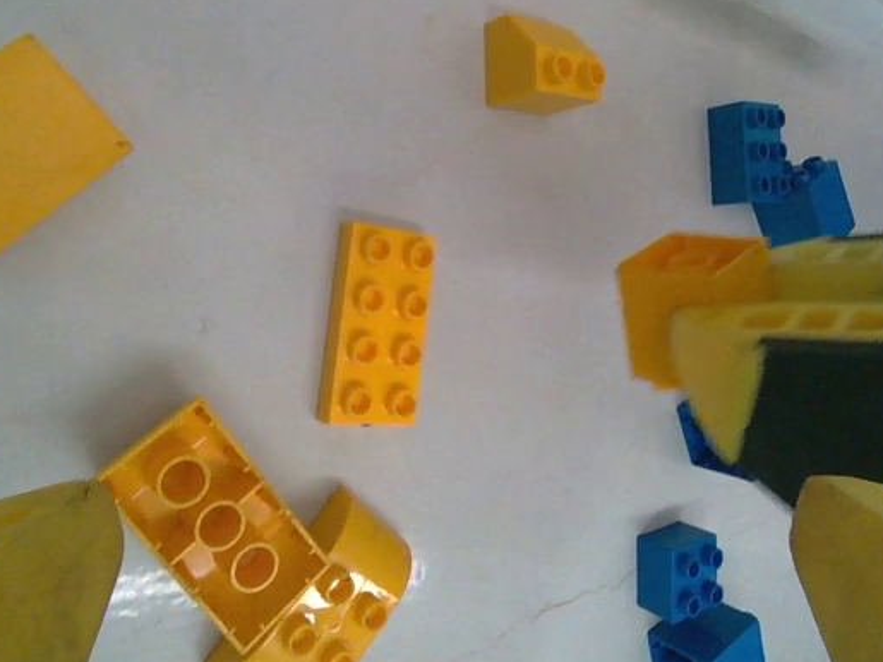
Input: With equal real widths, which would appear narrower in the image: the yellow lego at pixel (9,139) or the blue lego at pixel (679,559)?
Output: The blue lego
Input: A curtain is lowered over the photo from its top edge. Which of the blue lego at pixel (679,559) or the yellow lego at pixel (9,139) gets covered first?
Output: The yellow lego
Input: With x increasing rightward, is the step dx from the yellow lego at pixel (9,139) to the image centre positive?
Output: Yes
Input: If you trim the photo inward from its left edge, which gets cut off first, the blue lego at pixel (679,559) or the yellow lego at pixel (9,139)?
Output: The yellow lego
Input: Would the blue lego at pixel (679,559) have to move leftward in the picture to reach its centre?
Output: Yes
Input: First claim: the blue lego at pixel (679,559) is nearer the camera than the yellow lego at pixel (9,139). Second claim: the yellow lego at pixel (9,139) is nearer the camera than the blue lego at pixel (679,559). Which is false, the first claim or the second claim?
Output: The first claim
